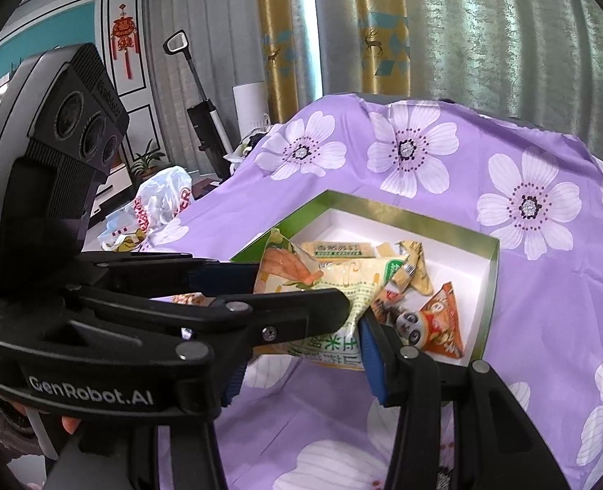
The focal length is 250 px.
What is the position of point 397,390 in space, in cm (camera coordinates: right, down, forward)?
(2.8, 4.4, 6.2)

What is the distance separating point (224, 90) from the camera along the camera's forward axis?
1.192 meters

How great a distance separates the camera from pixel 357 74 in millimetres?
800

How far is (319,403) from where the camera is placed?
0.189 meters

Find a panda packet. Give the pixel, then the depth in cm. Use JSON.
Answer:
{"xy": [431, 325], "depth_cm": 18.9}

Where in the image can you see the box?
(491,284)

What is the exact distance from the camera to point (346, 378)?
0.678ft

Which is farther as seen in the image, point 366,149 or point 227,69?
point 227,69

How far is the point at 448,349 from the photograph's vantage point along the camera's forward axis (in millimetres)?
185

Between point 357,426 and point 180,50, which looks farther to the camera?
point 180,50

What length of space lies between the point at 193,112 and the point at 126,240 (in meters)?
0.770

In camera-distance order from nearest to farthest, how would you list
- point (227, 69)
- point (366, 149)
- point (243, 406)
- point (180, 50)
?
point (243, 406)
point (366, 149)
point (180, 50)
point (227, 69)

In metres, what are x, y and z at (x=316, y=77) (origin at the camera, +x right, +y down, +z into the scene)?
(0.057, -0.687, 0.862)

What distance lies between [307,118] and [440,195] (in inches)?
15.37

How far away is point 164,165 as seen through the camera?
6.516 ft

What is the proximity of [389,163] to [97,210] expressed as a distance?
78.77 inches

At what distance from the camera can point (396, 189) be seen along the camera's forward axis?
49.2 centimetres

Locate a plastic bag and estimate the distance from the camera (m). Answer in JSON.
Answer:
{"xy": [160, 203], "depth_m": 0.717}

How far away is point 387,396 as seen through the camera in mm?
62

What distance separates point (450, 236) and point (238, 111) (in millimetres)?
1079
